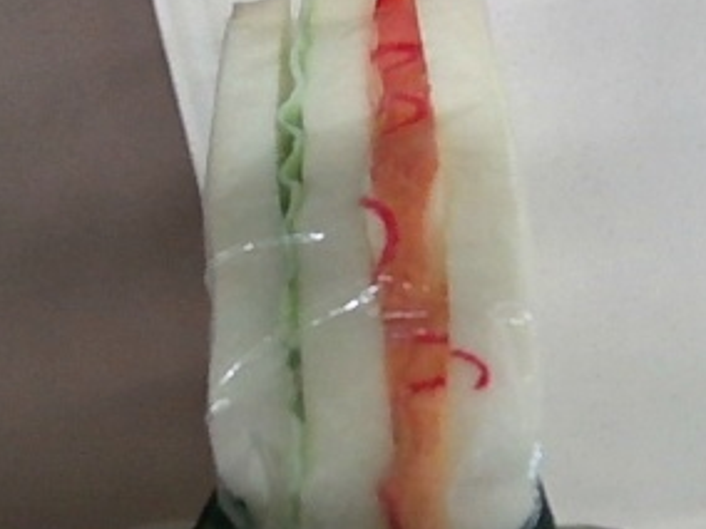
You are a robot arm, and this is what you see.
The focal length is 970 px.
Depth of the spot at <585, 527> from the viewer? A rough figure will do.
Around 128 mm.
Estimate the extra distance from the camera to the spot at <309, 48> compared with the spot at <488, 334>. A rough figure will do.
Around 29 mm.
Is it more than 300 mm from the camera to the spot at <282, 485>? (yes/no)
No.
Say the depth of the spot at <192, 502>. A rough figure will do.
Around 305 mm.
From this vantage point, how far off is the spot at <647, 470>? A rough figure will do.
Around 281 mm.
What is the depth value of the spot at <53, 341>? A rough figure will do.
Around 299 mm.
